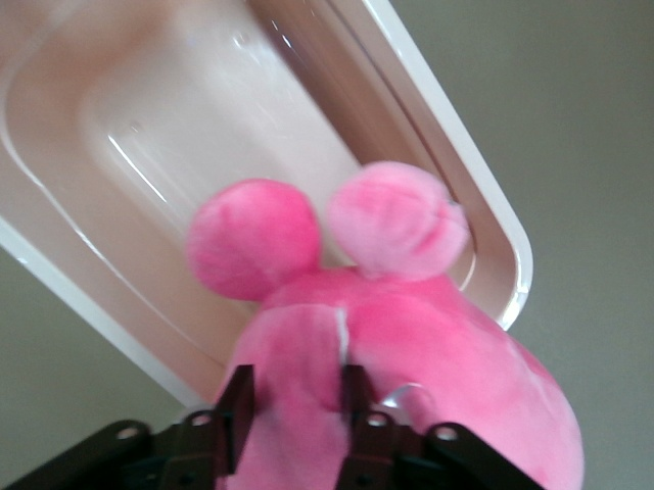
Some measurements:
For the fingers to line up with the toy seen at (391,315), the hand should shift 4 cm to the right.
Aiming the end effector at the toy seen at (391,315) requires, in the camera image, a move up.
